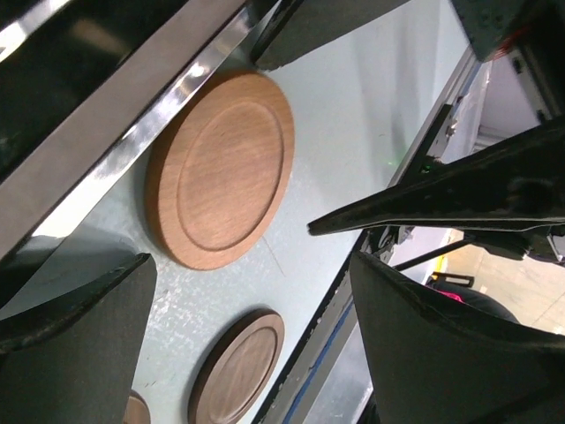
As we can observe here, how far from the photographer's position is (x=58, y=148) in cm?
10.3

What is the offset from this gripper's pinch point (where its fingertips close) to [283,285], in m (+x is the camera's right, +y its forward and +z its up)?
(0.013, 0.118, -0.032)

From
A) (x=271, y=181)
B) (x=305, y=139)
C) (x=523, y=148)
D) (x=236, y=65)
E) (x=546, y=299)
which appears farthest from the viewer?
(x=546, y=299)

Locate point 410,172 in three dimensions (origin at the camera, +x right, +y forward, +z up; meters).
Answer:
(0.137, 0.422, 0.042)

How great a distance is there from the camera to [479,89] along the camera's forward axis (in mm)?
592

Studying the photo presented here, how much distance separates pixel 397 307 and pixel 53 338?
82 millimetres

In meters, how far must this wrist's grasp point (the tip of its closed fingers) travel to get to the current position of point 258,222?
0.05

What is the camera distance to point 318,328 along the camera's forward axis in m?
0.36

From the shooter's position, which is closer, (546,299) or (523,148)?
(523,148)

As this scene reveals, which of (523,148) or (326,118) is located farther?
(326,118)

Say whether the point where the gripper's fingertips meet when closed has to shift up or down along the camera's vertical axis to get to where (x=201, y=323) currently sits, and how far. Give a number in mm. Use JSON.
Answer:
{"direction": "down", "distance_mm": 39}

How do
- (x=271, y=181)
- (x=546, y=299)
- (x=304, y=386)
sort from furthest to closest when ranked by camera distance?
1. (x=546, y=299)
2. (x=304, y=386)
3. (x=271, y=181)

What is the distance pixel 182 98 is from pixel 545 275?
4.50 meters

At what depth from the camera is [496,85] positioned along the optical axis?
25.64 inches

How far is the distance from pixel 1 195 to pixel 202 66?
0.07 metres

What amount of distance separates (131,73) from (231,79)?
1.59 inches

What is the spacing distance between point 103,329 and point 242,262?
0.12 meters

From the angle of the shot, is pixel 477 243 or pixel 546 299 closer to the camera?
pixel 477 243

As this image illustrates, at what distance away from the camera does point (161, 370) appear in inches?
7.18

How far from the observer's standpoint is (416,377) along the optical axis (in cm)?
9.2

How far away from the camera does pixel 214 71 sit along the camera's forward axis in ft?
0.48

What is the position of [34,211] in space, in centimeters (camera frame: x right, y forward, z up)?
(-7.0, 10.2, 0.0)

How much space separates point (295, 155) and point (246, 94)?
69 mm

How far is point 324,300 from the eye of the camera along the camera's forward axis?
351 millimetres

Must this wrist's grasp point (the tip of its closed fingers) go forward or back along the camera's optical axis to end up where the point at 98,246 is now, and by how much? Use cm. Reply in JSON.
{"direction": "back", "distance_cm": 2.1}

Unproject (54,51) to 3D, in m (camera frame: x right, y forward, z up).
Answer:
(-0.060, 0.095, 0.042)

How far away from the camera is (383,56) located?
0.27m
